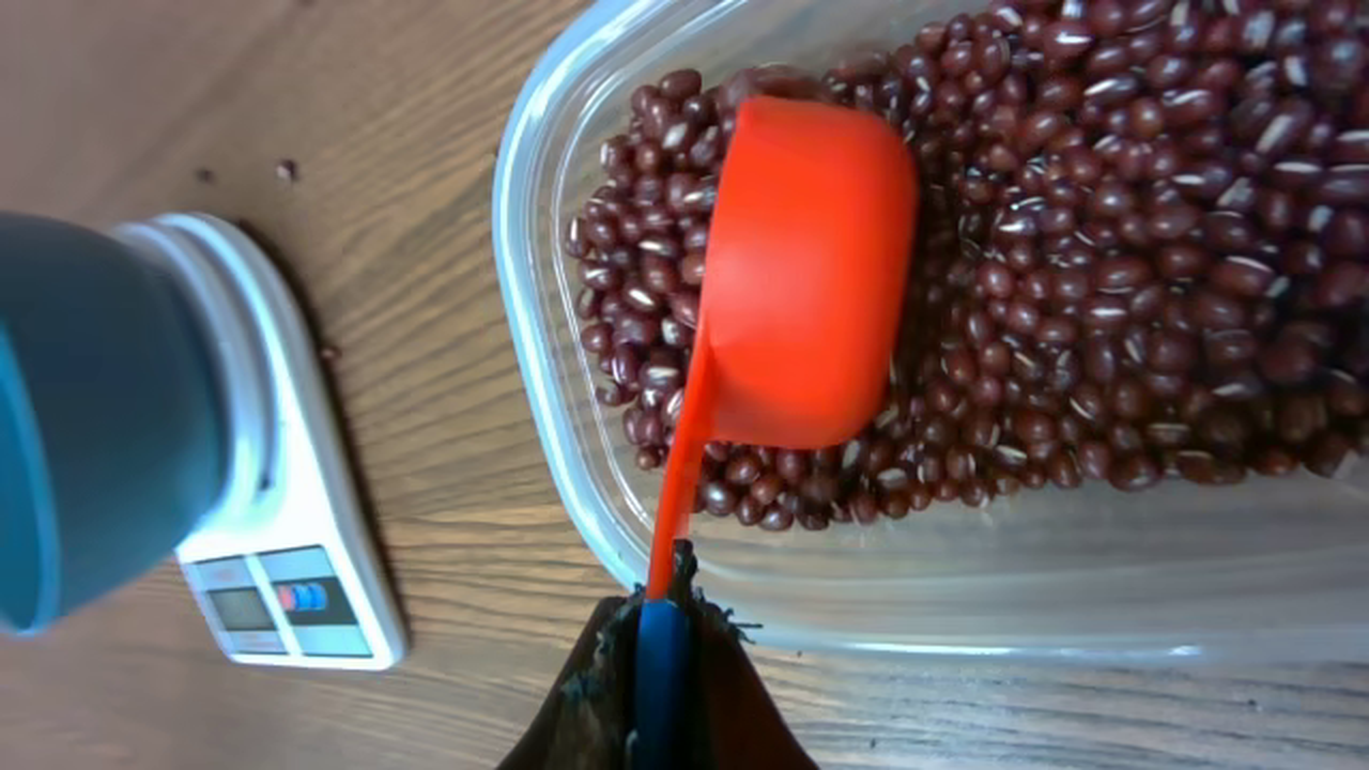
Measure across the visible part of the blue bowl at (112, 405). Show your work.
Actual span ≈ 12.9 cm
Edges: (114, 242), (114, 587)
Span in the image = 587 − 242 = 345 px
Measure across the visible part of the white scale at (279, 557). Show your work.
Actual span ≈ 21.4 cm
Edges: (172, 214), (314, 665)
Span in the image = √((314 − 172)² + (665 − 214)²) = 473 px
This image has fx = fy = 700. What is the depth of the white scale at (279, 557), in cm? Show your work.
Depth = focal length × actual span / span in the image = 700 × 21.4 / 473 = 31.7 cm
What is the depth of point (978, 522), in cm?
16.9
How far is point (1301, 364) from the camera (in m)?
0.10
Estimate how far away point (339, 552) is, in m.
0.29
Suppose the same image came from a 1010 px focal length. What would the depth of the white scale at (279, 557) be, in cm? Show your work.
Depth = focal length × actual span / span in the image = 1010 × 21.4 / 473 = 45.7 cm
